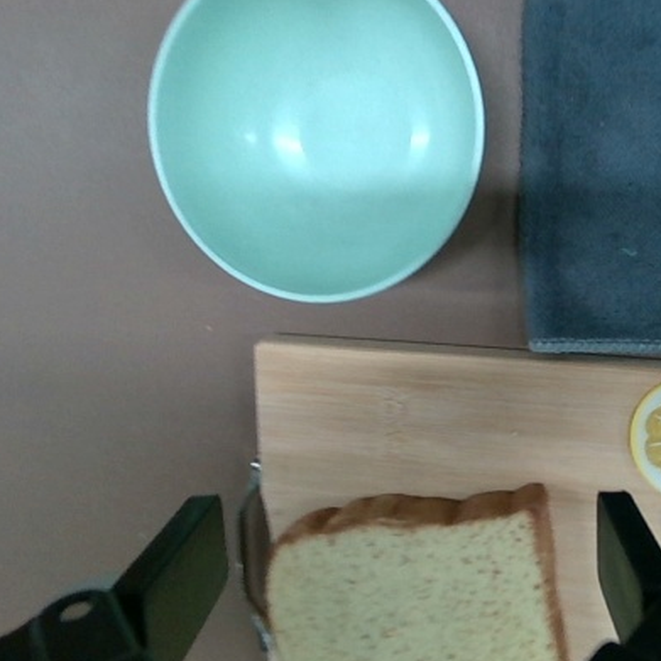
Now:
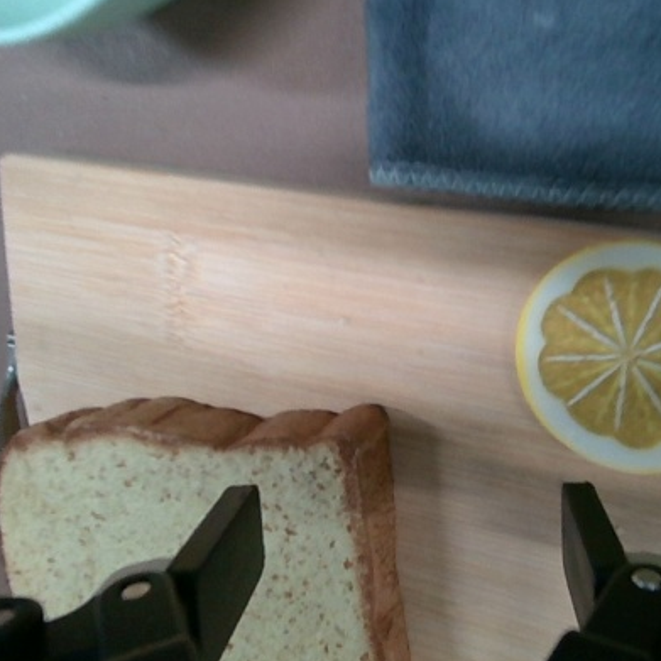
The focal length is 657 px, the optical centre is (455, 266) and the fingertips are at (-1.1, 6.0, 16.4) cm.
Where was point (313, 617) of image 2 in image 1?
[513, 626]
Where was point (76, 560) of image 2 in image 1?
[332, 615]
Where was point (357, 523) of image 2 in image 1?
[544, 559]
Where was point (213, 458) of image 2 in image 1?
[443, 531]
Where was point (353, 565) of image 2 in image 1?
[541, 586]
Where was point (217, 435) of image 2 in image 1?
[441, 516]
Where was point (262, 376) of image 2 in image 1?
[457, 473]
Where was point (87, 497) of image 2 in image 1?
[343, 570]
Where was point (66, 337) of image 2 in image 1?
[305, 461]
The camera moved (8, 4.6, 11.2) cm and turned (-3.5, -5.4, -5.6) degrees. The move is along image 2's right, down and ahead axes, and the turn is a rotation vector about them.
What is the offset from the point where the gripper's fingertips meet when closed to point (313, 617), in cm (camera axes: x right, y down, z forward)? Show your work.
In image 1: (513, 626)
Lens distortion: small
Without the rotation = (513, 626) rotated by (3.5, 5.4, 5.6) degrees = (540, 586)
Parallax in x = 540 - 313 = 227 px
Pixels from centre = 540 - 455 = 85 px
Depth = (focal length · move right - pixels from centre · move ahead) / parallax = (657 · 8 - 85 · 11.2) / 227 = (5256 - 952) / 227 = 4304 / 227 = 19.0 cm
Right of the camera = (x - centre x) · depth / focal length = (313 - 455) · 19.0 / 657 = -4.1 cm
Down from the camera = (y - centre y) · depth / focal length = (617 - 266) · 19.0 / 657 = 10.2 cm
Offset = (right, down, depth) - fingertips = (-4.1, 10.2, 19.0) - (-1.1, 6.0, 16.4) = (-3.0, 4.2, 2.6) cm
Between the fingers? no
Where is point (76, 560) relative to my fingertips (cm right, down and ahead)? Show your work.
In image 1: (332, 615)
Lens distortion: small
Without the rotation = (332, 615) rotated by (3.5, 5.4, 5.6) degrees = (368, 550)
Parallax in x = 368 - 76 = 292 px
Pixels from centre = 368 - 455 = -87 px
Depth = (focal length · move right - pixels from centre · move ahead) / parallax = (657 · 8 - (-87) · 11.2) / 292 = (5256 - (-974.4)) / 292 = 6230.4 / 292 = 21.3 cm
Right of the camera ≈ -12.4 cm
Down from the camera ≈ 9.7 cm
Offset = (right, down, depth) - fingertips = (-12.4, 9.7, 21.3) - (-1.1, 6.0, 16.4) = (-11.3, 3.7, 4.9) cm
Between the fingers? no
